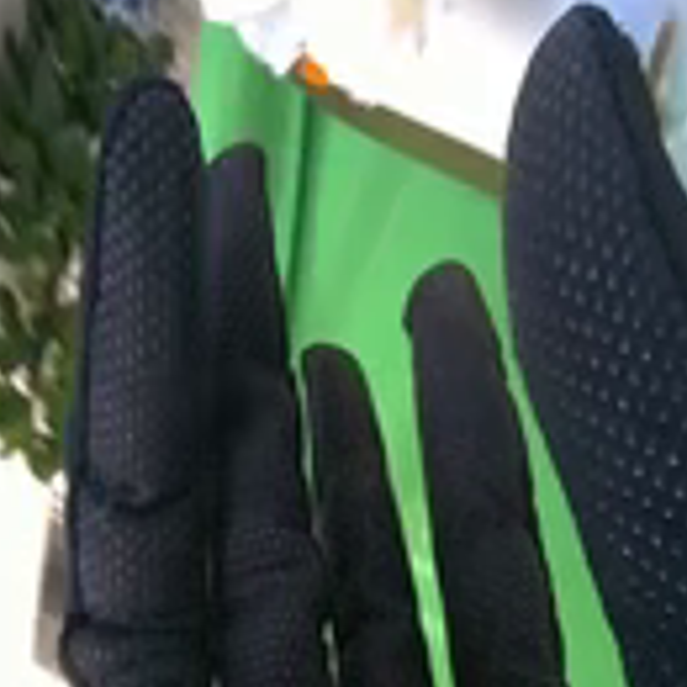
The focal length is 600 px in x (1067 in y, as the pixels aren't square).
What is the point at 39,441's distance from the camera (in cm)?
284.1

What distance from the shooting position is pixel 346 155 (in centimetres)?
126.0

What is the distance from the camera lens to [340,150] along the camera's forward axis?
1267 mm

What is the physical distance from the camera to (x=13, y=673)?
142.52 inches

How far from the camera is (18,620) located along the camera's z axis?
3.563 metres

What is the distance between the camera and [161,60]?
2.708 meters

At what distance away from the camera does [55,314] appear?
2.773m

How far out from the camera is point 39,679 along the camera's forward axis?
3797mm

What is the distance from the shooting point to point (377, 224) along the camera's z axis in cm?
122.0
